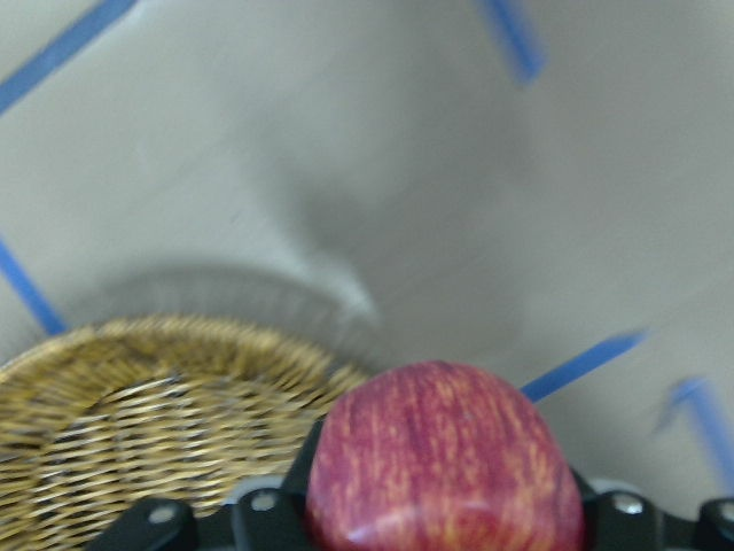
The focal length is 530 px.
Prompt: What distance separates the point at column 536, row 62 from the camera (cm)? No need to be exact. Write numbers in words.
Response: twenty-three centimetres

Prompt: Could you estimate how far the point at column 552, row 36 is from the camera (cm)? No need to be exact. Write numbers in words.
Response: twenty-three centimetres

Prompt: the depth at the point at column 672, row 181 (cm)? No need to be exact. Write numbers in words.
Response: twenty-four centimetres

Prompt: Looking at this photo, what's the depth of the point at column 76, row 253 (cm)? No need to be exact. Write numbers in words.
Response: twenty-five centimetres

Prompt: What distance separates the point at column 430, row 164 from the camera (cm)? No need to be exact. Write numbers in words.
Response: twenty-four centimetres

